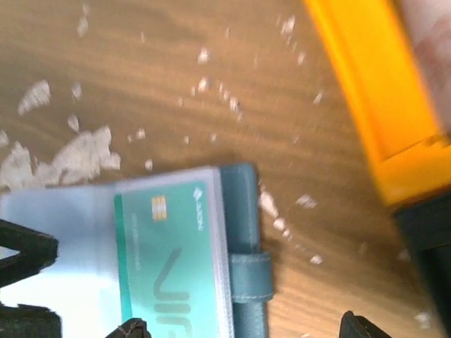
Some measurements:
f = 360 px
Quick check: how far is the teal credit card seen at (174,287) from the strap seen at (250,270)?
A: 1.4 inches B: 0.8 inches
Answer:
A
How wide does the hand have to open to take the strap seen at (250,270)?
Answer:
0.7 inches
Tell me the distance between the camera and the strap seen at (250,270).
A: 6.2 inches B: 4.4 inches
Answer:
A
